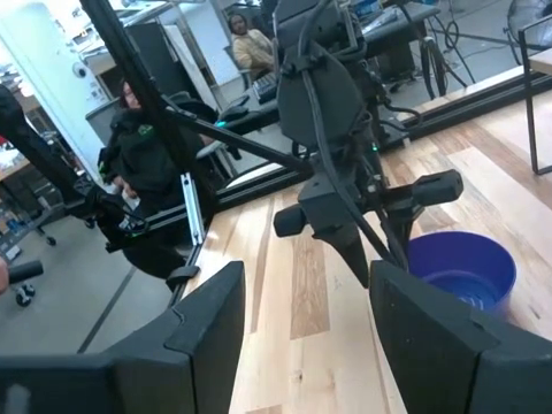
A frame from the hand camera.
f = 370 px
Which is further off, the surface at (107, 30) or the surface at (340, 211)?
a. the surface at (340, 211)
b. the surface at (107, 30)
b.
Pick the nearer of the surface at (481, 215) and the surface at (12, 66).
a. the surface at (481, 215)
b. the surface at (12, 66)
a.
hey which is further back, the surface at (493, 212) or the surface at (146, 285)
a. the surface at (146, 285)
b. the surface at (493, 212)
a.
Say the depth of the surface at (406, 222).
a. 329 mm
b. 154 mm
a.
